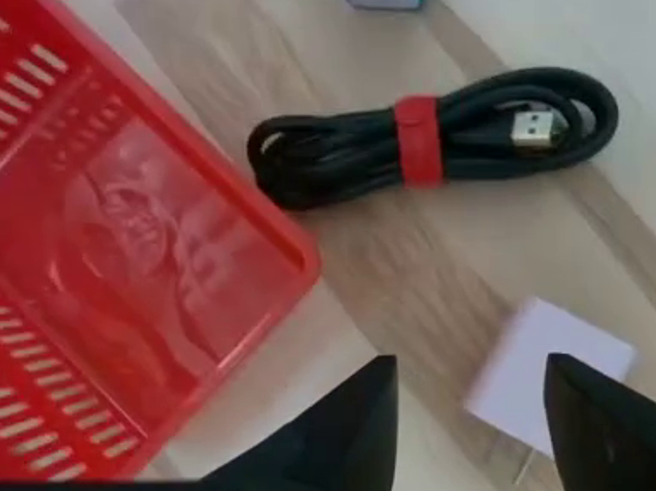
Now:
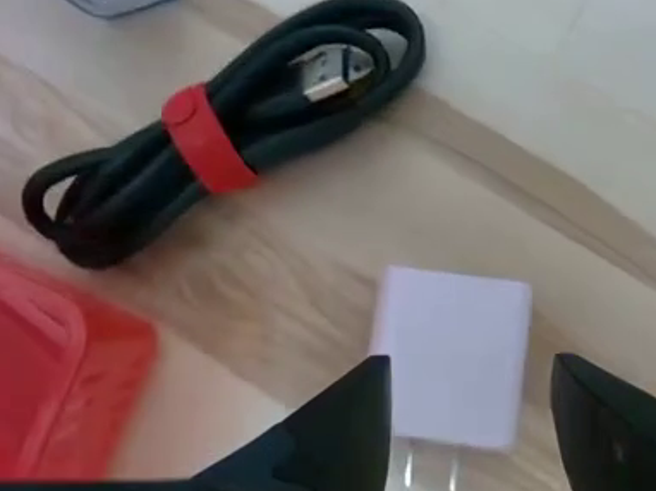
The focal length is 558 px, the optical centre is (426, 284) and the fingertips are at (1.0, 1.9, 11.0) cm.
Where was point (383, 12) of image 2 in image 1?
[589, 93]
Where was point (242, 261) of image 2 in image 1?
[398, 243]
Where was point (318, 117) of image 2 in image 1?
[510, 157]
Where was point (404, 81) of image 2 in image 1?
[589, 153]
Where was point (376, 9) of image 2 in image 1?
[587, 89]
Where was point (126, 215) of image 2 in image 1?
[331, 180]
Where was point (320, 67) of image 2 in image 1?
[530, 120]
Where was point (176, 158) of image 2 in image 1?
[392, 151]
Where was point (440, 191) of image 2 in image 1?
[575, 245]
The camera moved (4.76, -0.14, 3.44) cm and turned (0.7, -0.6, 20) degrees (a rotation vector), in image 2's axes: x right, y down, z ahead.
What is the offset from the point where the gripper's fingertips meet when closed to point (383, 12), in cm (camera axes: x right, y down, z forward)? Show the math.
Match in image 1: (589, 93)
Lens distortion: small
Without the rotation = (589, 93) rotated by (-0.7, 0.6, -20) degrees = (521, 55)
Shift in x = 521 - 383 = 138 px
Pixels from centre = 521 - 426 = 95 px
Depth = (focal length * move right - pixels from centre * move ahead) / shift = (558 * 4.76 - 95 * 3.44) / 138 = (2656.08 - 326.8) / 138 = 2329.28 / 138 = 16.9 cm
Right of the camera = (x - centre x) * depth / focal length = (383 - 426) * 16.9 / 558 = -1.3 cm
Down from the camera = (y - centre y) * depth / focal length = (12 - 284) * 16.9 / 558 = -8.2 cm
Offset = (right, down, depth) - fingertips = (-1.3, -8.2, 16.9) - (1.0, 1.9, 11.0) = (-2.3, -10.1, 5.9) cm
Between the fingers? no
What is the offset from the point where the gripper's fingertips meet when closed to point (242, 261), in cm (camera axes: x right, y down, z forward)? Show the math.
Match in image 1: (398, 243)
Lens distortion: small
Without the rotation = (398, 243) rotated by (-0.7, 0.6, -20) degrees = (393, 261)
Shift in x = 393 - 242 = 151 px
Pixels from centre = 393 - 426 = -33 px
Depth = (focal length * move right - pixels from centre * move ahead) / shift = (558 * 4.76 - (-33) * 3.44) / 151 = (2656.08 - (-113.52)) / 151 = 2769.6 / 151 = 18.3 cm
Right of the camera = (x - centre x) * depth / focal length = (242 - 426) * 18.3 / 558 = -6.0 cm
Down from the camera = (y - centre y) * depth / focal length = (261 - 284) * 18.3 / 558 = -0.8 cm
Offset = (right, down, depth) - fingertips = (-6.0, -0.8, 18.3) - (1.0, 1.9, 11.0) = (-7.0, -2.7, 7.3) cm
Between the fingers? no
